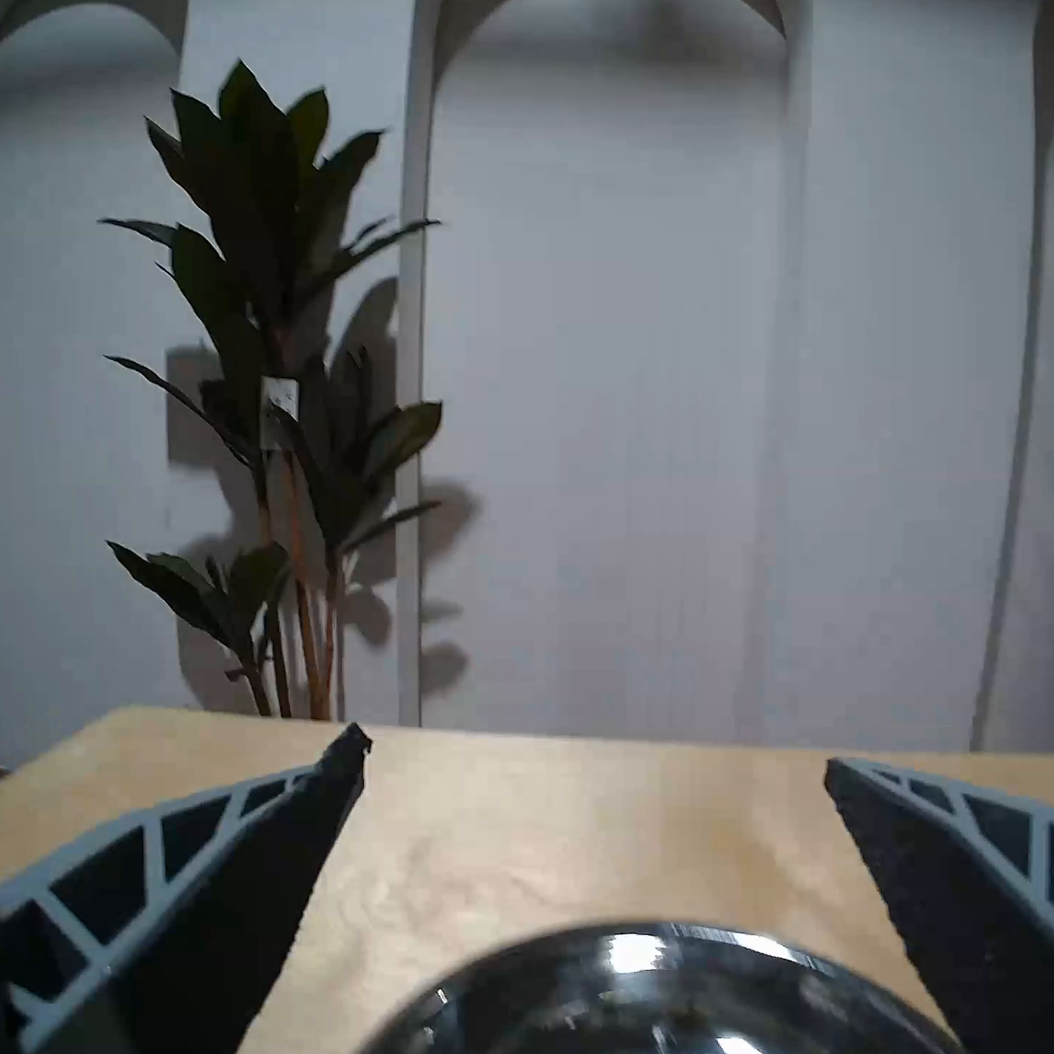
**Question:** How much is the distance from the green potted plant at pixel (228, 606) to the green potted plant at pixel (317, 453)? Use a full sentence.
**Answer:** The Euclidean distance from the green potted plant at pixel (228, 606) to the green potted plant at pixel (317, 453) measures 32.4 centimeters.

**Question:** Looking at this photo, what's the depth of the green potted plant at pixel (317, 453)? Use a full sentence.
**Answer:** Seen from the camera, the green potted plant at pixel (317, 453) lies at a depth of 128.6 centimeters.

